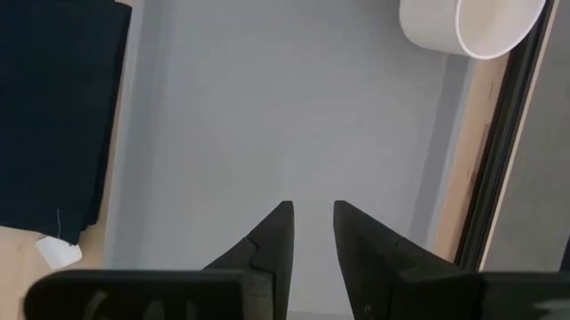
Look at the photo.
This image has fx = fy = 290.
Taking depth into account, the spot at column 399, row 183 and the spot at column 157, row 31 are 0.312 metres apart.
Of the pair the spot at column 132, row 26 and the spot at column 439, row 225, the one farther out is the spot at column 439, row 225.
In this image, the depth of the spot at column 212, row 116 is roughly 0.308 metres.
The image puts the spot at column 157, row 31 at a depth of 0.281 metres.
In this image, the depth of the spot at column 399, row 183 is roughly 0.347 metres.
